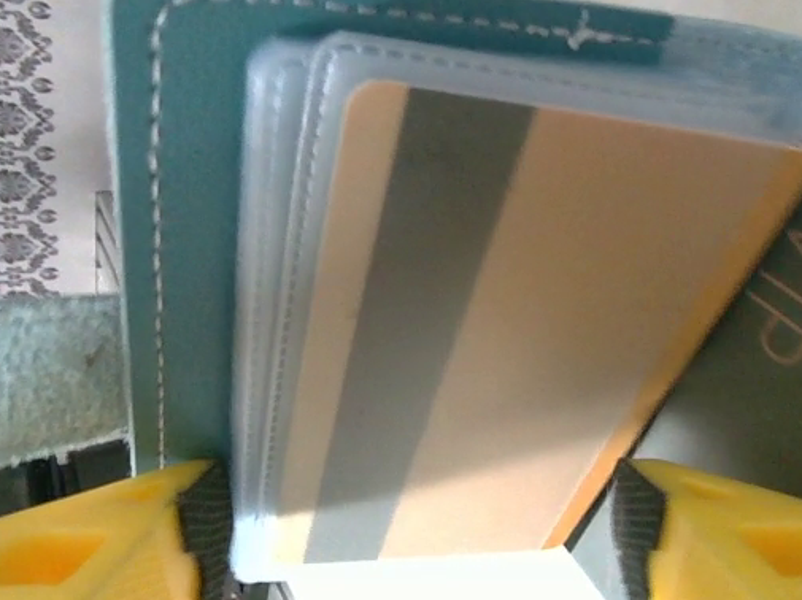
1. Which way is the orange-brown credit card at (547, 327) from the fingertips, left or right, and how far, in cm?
1.5 cm right
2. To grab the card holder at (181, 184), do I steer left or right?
left
